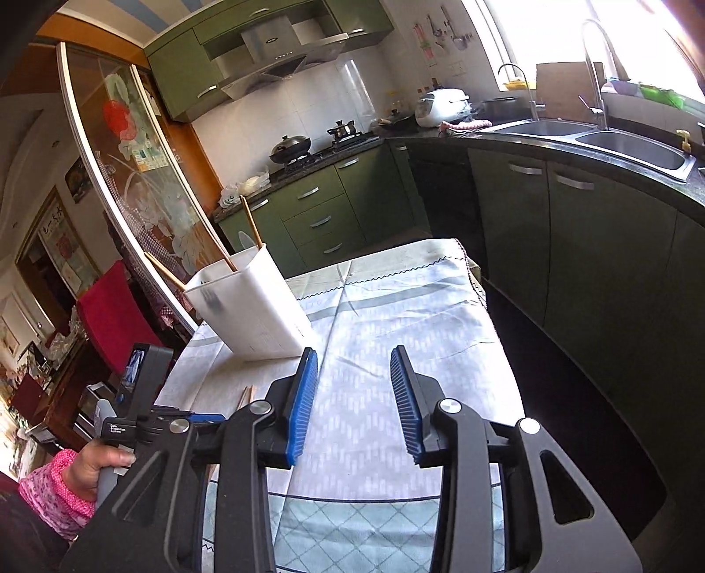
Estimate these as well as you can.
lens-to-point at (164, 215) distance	1069 mm
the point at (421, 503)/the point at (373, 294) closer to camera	The point at (421, 503)
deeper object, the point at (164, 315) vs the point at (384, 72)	The point at (384, 72)
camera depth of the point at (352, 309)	416 mm
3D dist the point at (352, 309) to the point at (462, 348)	185 mm
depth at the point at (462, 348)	281 mm
